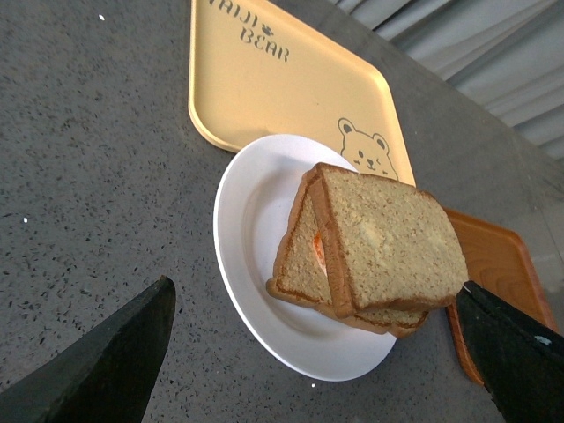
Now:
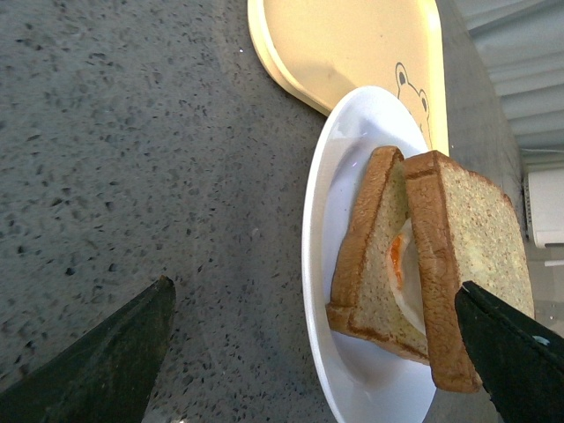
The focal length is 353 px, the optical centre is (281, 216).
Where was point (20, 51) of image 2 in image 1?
[71, 149]
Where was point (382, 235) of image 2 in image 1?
[307, 229]
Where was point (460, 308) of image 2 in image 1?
on the gripper
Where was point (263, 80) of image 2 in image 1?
[207, 145]
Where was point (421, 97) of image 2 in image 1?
[376, 139]
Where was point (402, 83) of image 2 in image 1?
[347, 131]
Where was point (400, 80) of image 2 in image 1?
[345, 130]
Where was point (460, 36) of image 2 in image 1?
[432, 87]
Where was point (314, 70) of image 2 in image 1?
[247, 135]
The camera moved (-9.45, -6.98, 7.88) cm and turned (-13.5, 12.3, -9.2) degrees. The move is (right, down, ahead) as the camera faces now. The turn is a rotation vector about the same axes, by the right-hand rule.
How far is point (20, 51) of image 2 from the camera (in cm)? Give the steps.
Match in image 1: (71, 149)
Lens distortion: small
Corrected for the turn = (71, 149) rotated by (13.5, -12.3, 9.2) degrees = (-53, -16)
Disparity in x = -53 - 20 = -73 px
Pixels from centre = -53 - 281 = -334 px
Depth = (focal length * move right - pixels from centre * move ahead) / disparity = (353 * (-9.45) - (-334) * 7.88) / (-73) = (-3335.85 - (-2631.92)) / (-73) = -703.93 / (-73) = 9.6 cm
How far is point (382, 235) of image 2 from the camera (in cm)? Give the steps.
Match in image 1: (307, 229)
Lens distortion: small
Corrected for the turn = (307, 229) rotated by (13.5, -12.3, 9.2) degrees = (235, 143)
Disparity in x = 235 - 382 = -147 px
Pixels from centre = 235 - 281 = -46 px
Depth = (focal length * move right - pixels from centre * move ahead) / disparity = (353 * (-9.45) - (-46) * 7.88) / (-147) = (-3335.85 - (-362.48)) / (-147) = -2973.37 / (-147) = 20.2 cm
